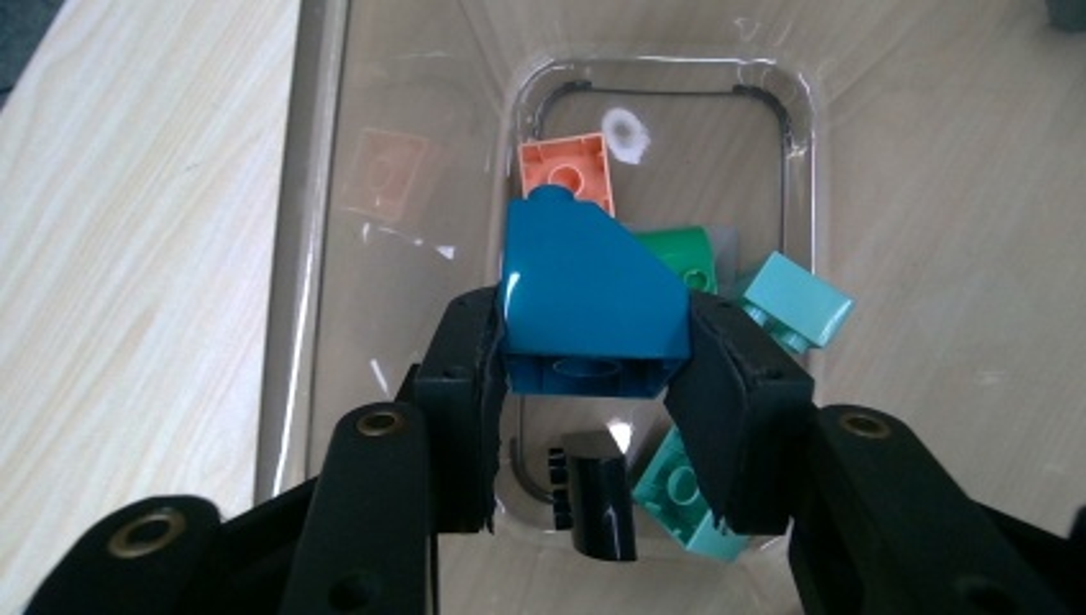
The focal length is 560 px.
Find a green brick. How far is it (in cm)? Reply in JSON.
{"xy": [682, 254], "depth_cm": 20.0}
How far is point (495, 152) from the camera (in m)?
0.230
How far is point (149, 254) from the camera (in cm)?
24.5
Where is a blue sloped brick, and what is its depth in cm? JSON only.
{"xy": [587, 298], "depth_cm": 10.0}
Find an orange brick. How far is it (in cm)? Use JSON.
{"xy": [567, 165], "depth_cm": 20.3}
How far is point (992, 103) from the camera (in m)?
0.220
